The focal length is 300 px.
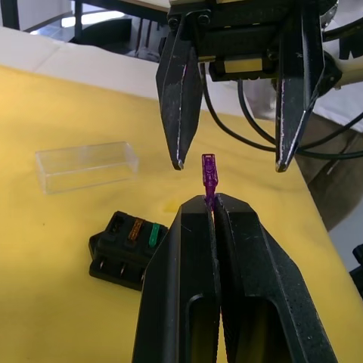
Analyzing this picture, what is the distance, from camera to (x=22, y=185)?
27.2 centimetres

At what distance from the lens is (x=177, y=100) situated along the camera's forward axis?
0.385 feet

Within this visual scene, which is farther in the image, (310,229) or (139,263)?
(310,229)

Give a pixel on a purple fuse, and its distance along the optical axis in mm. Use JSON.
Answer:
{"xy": [208, 175], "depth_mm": 102}

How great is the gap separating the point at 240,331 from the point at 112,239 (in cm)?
15.4

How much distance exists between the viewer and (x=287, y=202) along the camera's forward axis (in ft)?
1.104

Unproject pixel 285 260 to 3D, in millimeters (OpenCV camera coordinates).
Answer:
(23, 17, 66)

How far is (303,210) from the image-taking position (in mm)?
333

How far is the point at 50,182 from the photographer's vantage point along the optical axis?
0.279 metres

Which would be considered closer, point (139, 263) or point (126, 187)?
point (139, 263)

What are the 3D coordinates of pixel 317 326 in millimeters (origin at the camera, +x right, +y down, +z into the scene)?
(26, 27, 56)

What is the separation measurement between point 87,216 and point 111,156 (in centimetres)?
8.9

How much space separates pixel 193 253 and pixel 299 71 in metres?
0.081

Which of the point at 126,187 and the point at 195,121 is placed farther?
the point at 126,187

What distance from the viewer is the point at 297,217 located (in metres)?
0.321

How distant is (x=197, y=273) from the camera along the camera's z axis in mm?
62

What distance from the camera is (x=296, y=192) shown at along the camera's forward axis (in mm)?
354

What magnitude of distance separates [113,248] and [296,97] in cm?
14.9
